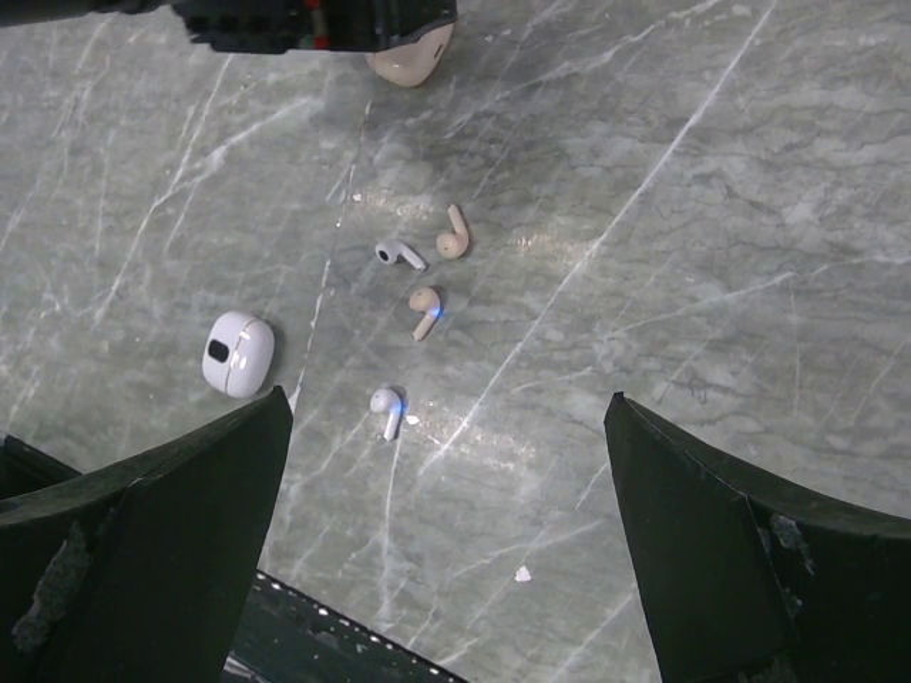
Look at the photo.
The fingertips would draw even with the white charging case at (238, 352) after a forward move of 0.14 m.
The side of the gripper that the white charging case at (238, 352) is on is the left.
